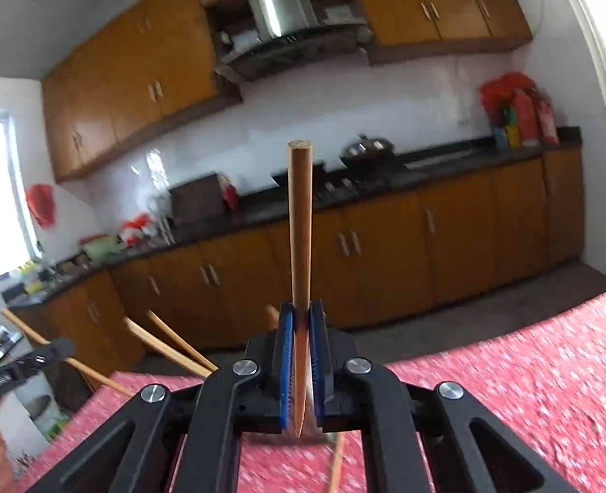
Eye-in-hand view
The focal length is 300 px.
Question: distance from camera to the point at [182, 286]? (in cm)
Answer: 162.0 cm

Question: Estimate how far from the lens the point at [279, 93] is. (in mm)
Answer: 1789 mm

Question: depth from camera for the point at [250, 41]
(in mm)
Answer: 1671 mm

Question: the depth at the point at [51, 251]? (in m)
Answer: 1.661 m

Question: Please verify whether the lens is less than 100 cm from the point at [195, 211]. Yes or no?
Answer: no

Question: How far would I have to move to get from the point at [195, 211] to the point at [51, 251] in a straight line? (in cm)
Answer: 123.4 cm

